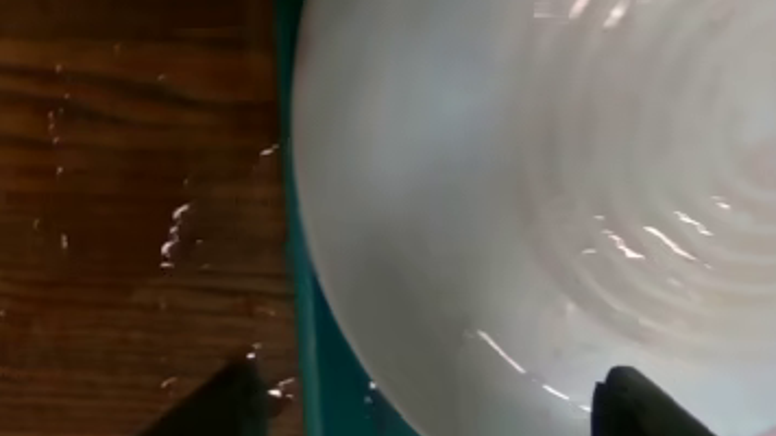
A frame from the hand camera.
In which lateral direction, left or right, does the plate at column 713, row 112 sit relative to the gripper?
From what I can see, right.
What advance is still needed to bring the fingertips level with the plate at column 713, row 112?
Still 5.2 cm.
